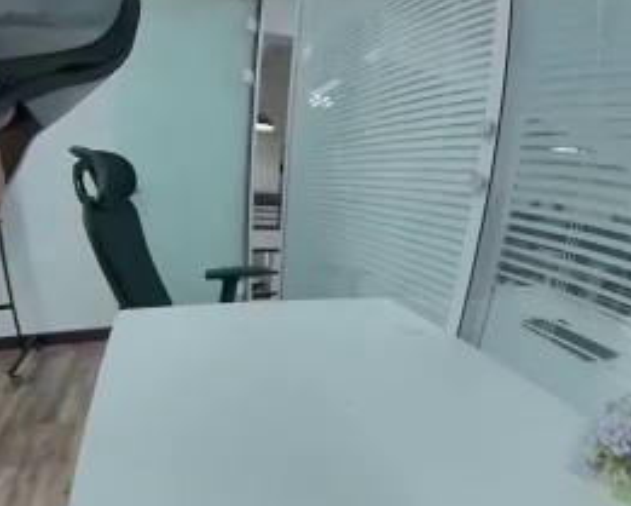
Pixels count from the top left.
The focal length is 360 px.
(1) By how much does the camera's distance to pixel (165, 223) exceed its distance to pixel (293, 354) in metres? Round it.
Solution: roughly 1.8 m
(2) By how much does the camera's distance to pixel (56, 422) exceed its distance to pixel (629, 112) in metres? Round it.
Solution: roughly 1.0 m
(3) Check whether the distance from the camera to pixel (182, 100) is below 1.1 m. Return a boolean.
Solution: false
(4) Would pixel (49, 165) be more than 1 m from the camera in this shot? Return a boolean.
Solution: true
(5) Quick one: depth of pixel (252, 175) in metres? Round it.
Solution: roughly 2.4 m
